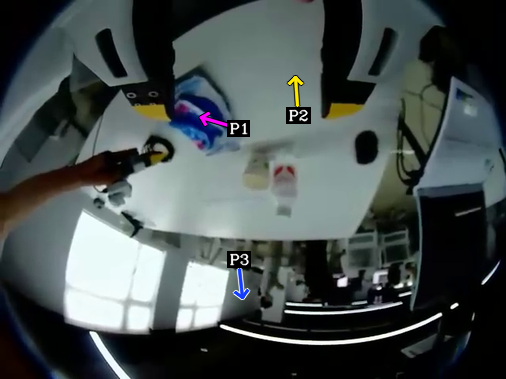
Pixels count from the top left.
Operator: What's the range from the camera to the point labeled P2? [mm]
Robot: 244
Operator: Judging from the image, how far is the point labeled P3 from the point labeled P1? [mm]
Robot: 6118
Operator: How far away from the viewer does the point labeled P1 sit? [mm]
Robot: 327
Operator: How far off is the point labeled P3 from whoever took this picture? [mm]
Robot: 5007
